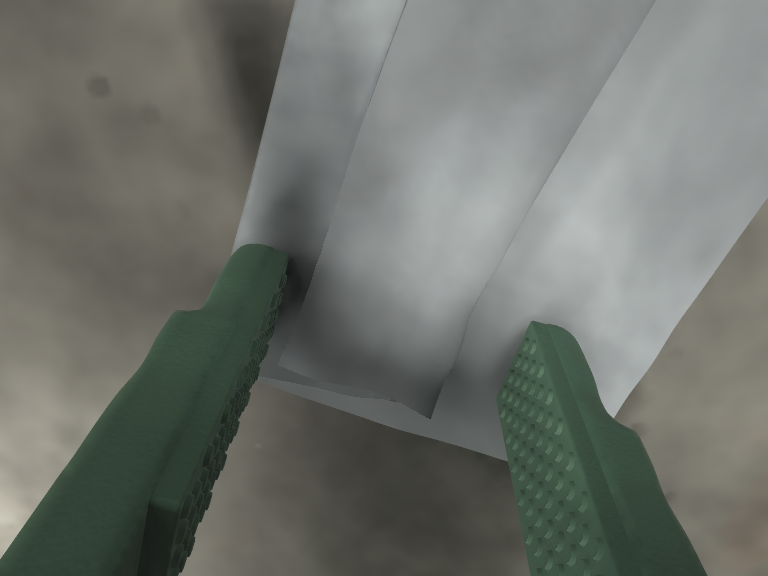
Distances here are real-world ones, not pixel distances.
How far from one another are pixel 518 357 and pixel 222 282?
0.207 ft

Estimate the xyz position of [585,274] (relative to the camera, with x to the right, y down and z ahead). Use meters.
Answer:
(0.041, -0.003, 0.130)

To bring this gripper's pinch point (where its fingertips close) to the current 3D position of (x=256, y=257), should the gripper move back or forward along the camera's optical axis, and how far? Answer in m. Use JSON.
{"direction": "back", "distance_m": 0.023}

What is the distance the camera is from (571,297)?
0.436 feet

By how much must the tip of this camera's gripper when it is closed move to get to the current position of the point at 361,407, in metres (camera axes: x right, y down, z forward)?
(-0.009, 0.023, 0.002)

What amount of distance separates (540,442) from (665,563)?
3.3cm

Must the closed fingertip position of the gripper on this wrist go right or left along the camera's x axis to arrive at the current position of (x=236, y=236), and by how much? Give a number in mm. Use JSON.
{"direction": "left", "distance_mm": 34}

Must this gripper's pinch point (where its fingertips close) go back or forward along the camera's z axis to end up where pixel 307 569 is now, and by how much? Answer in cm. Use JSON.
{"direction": "forward", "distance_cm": 2.9}

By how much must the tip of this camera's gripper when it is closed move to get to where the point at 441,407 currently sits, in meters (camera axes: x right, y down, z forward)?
(0.010, 0.023, 0.001)

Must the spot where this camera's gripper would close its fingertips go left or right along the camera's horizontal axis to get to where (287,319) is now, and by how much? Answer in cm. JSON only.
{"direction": "left", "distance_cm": 2.4}

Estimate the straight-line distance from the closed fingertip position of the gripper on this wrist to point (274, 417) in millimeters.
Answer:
40

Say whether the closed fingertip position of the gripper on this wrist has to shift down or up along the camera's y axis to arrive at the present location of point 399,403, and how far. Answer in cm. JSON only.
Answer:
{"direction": "down", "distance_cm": 2.2}

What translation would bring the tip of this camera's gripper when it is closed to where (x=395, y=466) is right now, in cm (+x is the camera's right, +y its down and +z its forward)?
(-0.1, 4.0, 1.2)

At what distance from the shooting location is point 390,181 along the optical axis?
12.0 cm

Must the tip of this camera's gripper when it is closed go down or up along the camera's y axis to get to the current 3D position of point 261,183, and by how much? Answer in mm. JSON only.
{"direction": "up", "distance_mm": 25}

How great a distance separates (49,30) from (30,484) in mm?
115

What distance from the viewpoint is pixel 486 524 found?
0.165 metres

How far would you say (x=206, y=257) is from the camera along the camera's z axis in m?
0.135

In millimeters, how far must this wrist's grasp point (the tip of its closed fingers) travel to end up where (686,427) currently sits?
73

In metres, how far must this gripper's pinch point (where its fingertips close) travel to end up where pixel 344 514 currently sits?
0.059
